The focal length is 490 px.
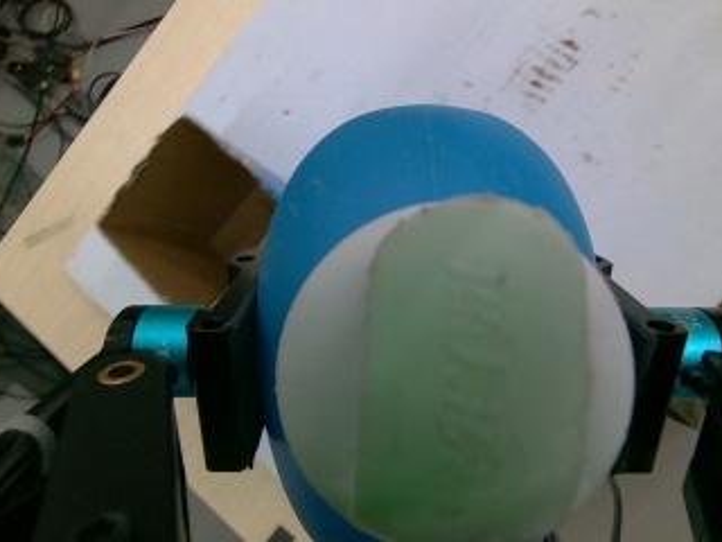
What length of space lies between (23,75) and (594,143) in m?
1.450

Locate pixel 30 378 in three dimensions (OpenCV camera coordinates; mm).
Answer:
(-833, 271, 1241)

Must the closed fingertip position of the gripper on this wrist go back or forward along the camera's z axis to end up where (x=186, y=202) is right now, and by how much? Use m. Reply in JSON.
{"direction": "forward", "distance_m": 0.278}

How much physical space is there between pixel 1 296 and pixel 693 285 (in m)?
0.687

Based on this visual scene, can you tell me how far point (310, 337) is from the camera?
0.066 metres

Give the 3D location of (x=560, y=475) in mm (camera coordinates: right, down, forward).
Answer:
(25, 26, 61)

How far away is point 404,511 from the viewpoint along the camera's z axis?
0.201ft

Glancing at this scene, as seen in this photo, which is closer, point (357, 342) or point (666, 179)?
point (357, 342)

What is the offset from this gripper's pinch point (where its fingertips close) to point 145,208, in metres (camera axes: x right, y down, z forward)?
(-0.168, -0.053, 0.245)

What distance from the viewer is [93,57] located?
1273mm

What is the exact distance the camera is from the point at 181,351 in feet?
0.280

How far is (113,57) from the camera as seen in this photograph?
4.147ft

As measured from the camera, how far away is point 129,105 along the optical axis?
516 mm

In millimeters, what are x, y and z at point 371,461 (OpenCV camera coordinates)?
(1, 24, 61)

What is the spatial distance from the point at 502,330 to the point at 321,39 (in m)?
0.475

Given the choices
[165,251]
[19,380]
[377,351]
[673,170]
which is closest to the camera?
[377,351]

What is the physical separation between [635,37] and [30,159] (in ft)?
4.679

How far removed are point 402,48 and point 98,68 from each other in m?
1.127

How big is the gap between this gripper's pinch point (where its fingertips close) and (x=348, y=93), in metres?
0.395

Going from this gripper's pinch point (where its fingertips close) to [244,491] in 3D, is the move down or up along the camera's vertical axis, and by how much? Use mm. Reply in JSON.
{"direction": "down", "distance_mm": 204}

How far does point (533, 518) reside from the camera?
0.061 m

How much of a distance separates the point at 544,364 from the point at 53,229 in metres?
0.586

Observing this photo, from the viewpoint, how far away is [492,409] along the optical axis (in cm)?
6.0

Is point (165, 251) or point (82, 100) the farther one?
point (82, 100)

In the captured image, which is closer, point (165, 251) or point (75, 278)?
point (165, 251)

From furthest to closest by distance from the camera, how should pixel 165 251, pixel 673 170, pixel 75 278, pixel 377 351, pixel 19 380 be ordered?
pixel 19 380
pixel 75 278
pixel 673 170
pixel 165 251
pixel 377 351

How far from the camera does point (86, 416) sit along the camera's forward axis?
0.063m
